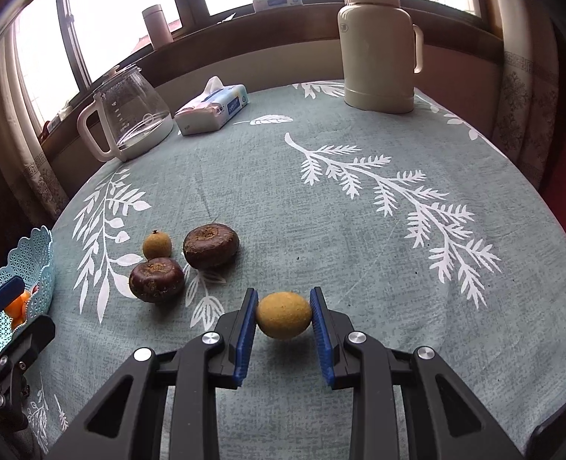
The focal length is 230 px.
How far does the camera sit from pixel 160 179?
10.91 inches

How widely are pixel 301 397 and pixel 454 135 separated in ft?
1.110

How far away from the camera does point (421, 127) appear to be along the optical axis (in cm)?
25.3

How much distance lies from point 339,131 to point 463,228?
0.188m

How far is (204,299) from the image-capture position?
152 mm

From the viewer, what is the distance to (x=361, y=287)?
5.32 inches

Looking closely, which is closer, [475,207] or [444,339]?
[444,339]

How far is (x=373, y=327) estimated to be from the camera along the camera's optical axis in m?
0.117

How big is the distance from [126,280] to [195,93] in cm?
59.1

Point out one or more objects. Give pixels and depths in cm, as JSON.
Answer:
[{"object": "small round yellow-brown fruit", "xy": [284, 315], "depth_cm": 10.4}]

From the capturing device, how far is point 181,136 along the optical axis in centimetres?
38.0

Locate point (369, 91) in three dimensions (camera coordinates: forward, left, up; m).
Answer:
(0.292, -0.134, 0.216)

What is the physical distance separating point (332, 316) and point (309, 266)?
6.0 cm

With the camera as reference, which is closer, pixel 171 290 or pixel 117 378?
pixel 117 378

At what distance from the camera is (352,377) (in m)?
0.063

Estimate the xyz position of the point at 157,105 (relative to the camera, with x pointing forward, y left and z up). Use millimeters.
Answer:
(385, 268, 268)

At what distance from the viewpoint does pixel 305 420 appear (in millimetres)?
88

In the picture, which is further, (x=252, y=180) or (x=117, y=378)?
(x=252, y=180)
